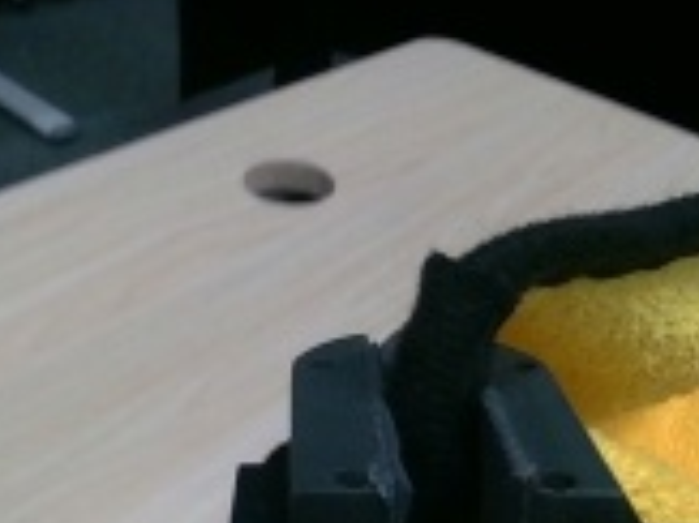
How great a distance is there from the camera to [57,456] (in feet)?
1.079

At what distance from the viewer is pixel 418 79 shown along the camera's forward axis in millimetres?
642

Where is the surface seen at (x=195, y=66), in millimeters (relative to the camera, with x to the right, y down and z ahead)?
(-274, -342, 1684)

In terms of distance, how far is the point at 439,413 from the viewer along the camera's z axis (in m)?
0.089

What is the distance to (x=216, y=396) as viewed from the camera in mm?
364

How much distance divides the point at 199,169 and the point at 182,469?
22.3 centimetres

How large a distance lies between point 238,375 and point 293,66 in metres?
1.435

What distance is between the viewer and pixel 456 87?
0.639 metres

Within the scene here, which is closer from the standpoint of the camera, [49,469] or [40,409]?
[49,469]

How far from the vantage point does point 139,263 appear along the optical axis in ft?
1.424

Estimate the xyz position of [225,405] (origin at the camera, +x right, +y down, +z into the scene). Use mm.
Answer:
(-49, 56, 359)

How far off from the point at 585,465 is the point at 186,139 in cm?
48.4

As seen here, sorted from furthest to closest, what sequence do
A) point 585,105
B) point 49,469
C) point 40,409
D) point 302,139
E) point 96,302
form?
point 585,105, point 302,139, point 96,302, point 40,409, point 49,469

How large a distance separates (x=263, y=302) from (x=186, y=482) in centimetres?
11.3

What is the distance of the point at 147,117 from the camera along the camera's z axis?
2.063 metres

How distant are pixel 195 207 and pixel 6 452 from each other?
0.185m

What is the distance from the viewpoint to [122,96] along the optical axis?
2.142 meters

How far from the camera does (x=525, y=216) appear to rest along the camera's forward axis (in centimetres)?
50.6

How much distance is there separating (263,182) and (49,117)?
1.569 meters

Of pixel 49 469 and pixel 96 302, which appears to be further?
pixel 96 302

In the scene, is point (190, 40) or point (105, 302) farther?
point (190, 40)

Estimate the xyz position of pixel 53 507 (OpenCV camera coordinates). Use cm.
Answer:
(-10.1, 8.4, 30.9)

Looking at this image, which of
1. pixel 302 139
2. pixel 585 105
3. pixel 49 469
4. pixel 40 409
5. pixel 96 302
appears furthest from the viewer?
pixel 585 105
